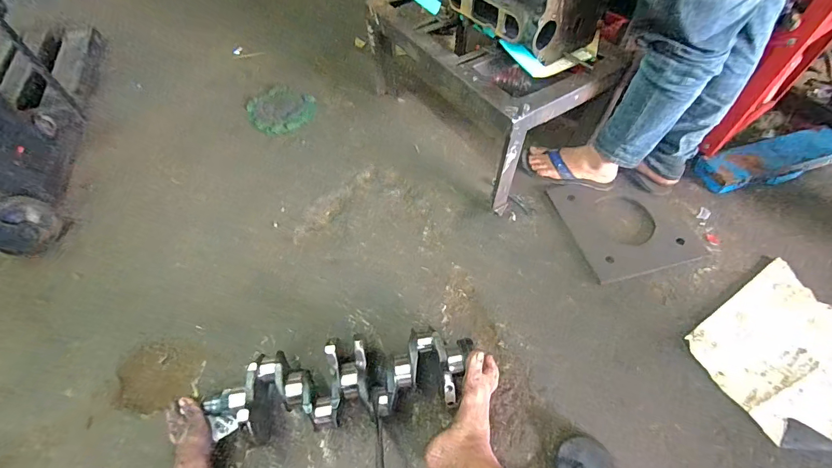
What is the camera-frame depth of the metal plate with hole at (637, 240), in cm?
103.0
